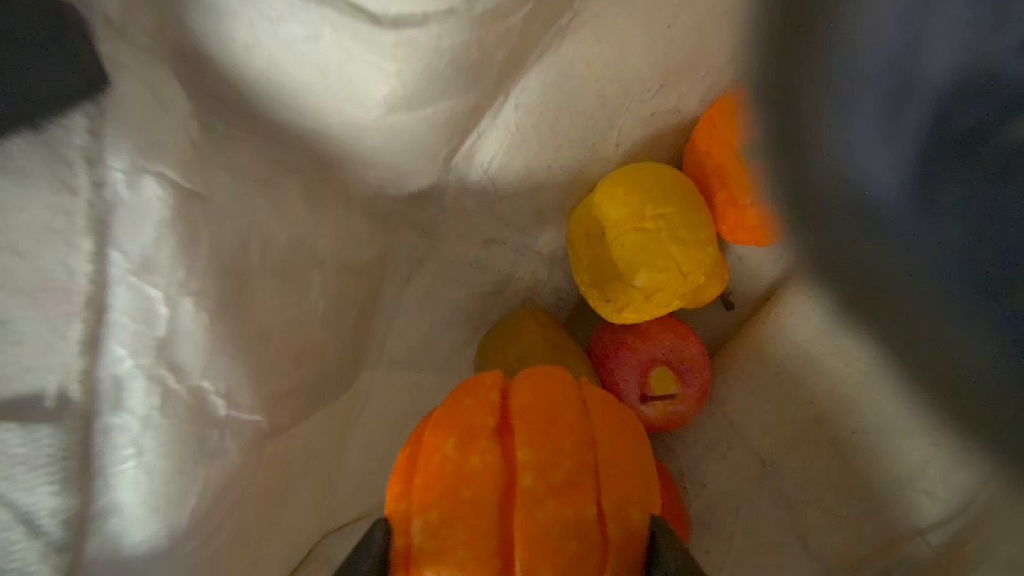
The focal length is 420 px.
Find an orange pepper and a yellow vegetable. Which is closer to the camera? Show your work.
Orange pepper: pixel (523, 485), depth ≈ 8.1 cm
Yellow vegetable: pixel (649, 266), depth ≈ 17.9 cm
Compare the depths: 8.1 < 17.9
Answer: orange pepper
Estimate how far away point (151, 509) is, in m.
0.106
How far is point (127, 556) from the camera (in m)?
0.105
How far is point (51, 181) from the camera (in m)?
0.077
